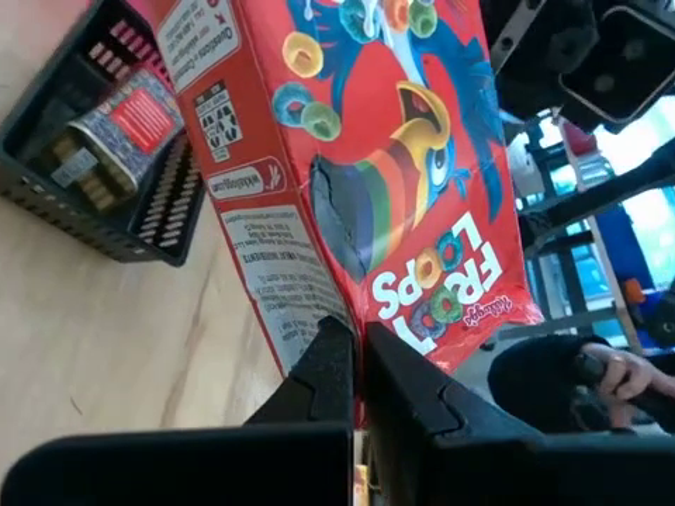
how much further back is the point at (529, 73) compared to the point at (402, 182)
0.129 m.
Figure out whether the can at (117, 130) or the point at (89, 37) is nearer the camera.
The can at (117, 130).
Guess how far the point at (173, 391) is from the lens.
0.292 m.
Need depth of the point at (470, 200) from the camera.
0.140 m.
